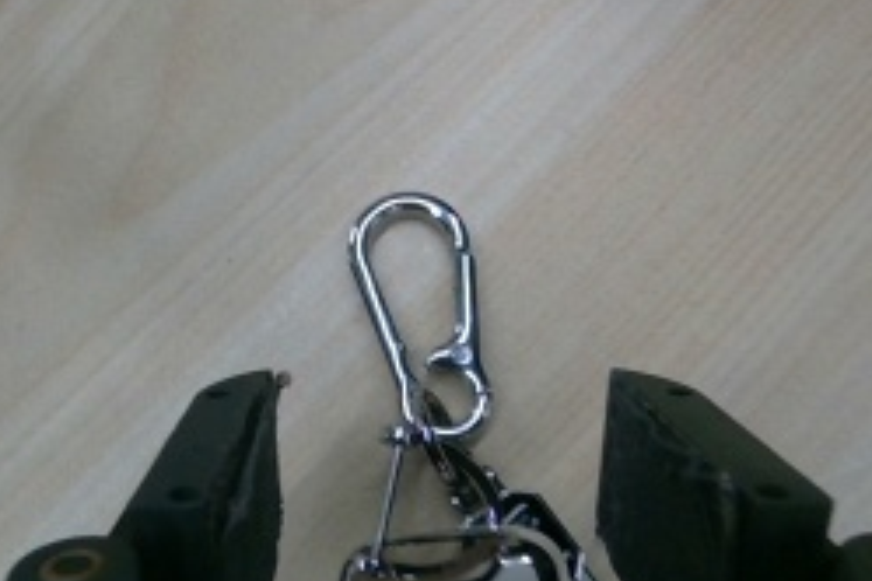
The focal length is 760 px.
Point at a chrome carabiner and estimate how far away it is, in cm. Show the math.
Position in the image: (425, 208)
Edge pixels: (398, 194), (447, 437)
Apparent span = sqrt((447 - 398)**2 + (437 - 194)**2) = 248 px
True span ~ 4.5 cm
Depth = focal length * true span / apparent span = 760 * 4.5 / 248 = 13.8 cm
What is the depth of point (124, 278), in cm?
14.1
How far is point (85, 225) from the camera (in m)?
0.14
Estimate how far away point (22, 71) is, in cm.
14.8
